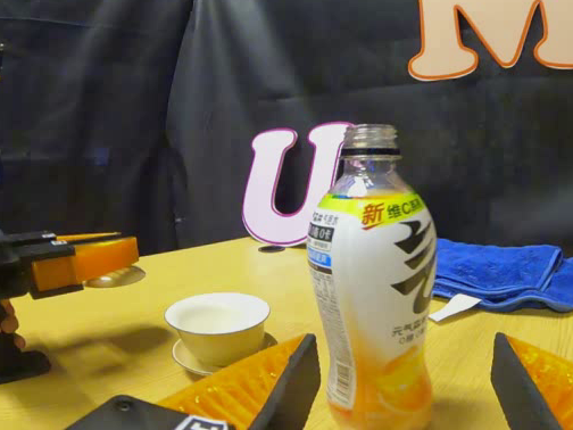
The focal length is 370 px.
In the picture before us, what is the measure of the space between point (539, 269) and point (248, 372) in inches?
19.85

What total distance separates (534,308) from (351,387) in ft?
1.110

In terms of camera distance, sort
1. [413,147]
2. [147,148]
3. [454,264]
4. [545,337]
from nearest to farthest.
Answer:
[545,337], [454,264], [413,147], [147,148]

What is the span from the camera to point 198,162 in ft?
3.670

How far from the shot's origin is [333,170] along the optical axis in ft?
2.737

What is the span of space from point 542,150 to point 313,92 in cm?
56.6

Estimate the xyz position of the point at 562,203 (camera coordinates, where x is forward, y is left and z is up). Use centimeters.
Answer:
(51.3, -48.1, 1.6)

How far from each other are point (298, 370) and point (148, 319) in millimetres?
411

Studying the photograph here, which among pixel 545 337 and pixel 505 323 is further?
pixel 505 323

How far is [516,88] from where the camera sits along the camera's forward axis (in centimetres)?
51.2

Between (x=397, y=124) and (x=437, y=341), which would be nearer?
(x=437, y=341)

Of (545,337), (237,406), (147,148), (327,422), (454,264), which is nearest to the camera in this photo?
(237,406)

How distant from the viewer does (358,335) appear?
0.575ft

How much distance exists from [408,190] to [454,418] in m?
0.204

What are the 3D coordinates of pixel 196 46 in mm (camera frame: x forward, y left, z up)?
(1078, 342, 600)

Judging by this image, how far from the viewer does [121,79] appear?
1.039 m

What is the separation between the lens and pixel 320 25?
792 mm

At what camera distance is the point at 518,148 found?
0.545 meters

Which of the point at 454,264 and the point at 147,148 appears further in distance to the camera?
the point at 147,148

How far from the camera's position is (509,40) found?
1.591 feet

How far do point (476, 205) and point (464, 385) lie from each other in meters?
0.473

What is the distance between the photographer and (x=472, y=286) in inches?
17.86

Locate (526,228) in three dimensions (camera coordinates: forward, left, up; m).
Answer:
(0.570, -0.438, -0.036)
